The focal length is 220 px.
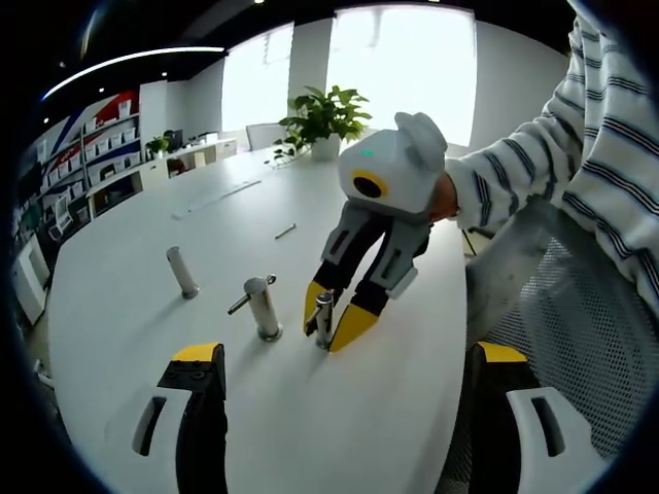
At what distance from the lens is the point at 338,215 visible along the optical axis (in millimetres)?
425

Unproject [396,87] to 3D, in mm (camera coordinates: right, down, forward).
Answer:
(589, -1893, 1945)

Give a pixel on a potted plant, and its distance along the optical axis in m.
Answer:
(324, 116), 0.798 m

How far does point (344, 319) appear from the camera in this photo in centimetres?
17.0

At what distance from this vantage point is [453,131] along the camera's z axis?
1954mm

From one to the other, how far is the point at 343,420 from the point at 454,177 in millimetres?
244

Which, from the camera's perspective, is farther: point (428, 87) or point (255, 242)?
point (428, 87)

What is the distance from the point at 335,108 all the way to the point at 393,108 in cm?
177.5

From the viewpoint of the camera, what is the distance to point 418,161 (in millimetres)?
137

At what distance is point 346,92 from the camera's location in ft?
2.425

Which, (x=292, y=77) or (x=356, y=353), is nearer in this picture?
(x=356, y=353)

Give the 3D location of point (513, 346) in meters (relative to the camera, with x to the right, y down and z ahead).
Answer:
(0.180, 0.101, 0.167)

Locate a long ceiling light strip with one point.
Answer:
[133, 56]

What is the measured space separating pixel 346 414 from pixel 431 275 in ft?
0.706

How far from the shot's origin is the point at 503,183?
0.189 meters

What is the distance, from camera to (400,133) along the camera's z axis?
139 millimetres

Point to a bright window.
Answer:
[397, 63]

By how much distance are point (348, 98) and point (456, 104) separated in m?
1.851

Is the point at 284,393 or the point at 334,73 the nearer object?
the point at 284,393

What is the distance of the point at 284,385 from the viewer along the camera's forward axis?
0.153 metres
